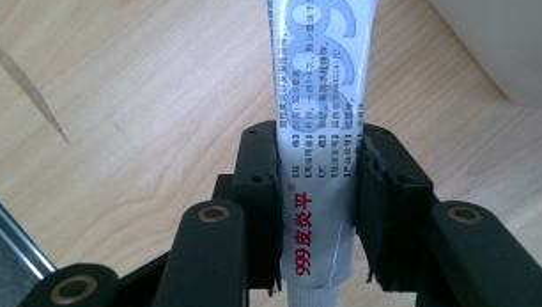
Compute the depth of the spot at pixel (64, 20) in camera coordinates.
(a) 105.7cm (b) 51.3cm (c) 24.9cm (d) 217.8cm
c
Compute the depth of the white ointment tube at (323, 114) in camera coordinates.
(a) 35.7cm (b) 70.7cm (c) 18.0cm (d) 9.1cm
d
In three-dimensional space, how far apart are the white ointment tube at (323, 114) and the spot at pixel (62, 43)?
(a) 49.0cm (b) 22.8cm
b
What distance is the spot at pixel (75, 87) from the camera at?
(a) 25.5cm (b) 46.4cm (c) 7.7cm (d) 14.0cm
a
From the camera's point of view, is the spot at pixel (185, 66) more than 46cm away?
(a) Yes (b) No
b
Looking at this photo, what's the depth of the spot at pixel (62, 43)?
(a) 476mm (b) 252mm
b
